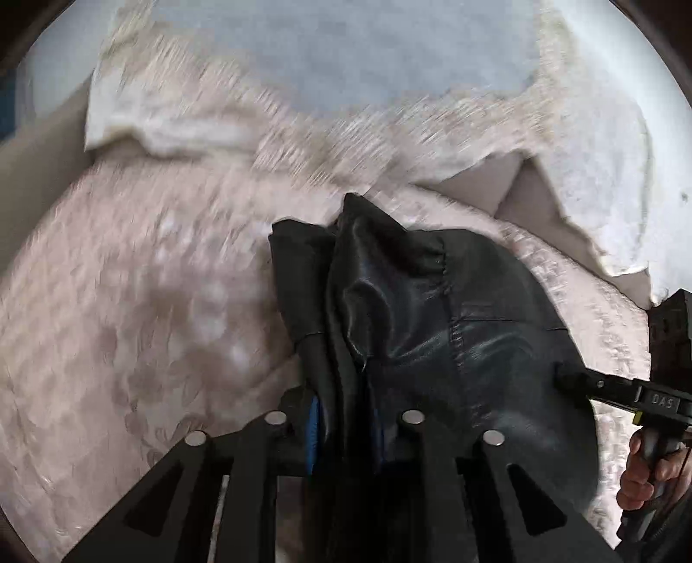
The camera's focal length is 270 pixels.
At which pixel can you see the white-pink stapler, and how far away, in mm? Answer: no white-pink stapler in view
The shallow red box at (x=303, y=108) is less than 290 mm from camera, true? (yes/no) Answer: not in view
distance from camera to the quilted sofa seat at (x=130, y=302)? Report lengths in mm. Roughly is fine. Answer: 138
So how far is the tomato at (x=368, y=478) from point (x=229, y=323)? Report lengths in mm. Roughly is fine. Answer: no tomato in this image
